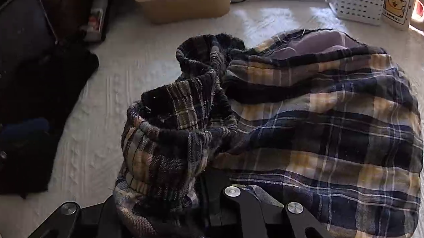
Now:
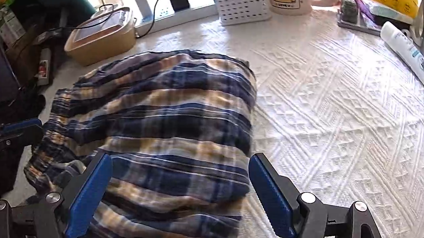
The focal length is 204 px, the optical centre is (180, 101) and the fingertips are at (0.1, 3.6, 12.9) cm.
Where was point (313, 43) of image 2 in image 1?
[420, 68]
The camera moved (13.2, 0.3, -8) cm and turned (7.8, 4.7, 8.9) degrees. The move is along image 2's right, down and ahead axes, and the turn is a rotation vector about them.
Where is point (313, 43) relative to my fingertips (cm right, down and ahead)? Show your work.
In image 1: (420, 68)
Lens distortion: too large to triangulate
Depth: about 24.2 cm
Right of the camera: about 19.4 cm
Down from the camera: about -8.5 cm
Offset = (right, down, depth) - fingertips = (19.4, -8.5, 24.2) - (0.1, 3.6, 12.9) = (19.3, -12.1, 11.3) cm
Would the fingertips close on that exact spot? no
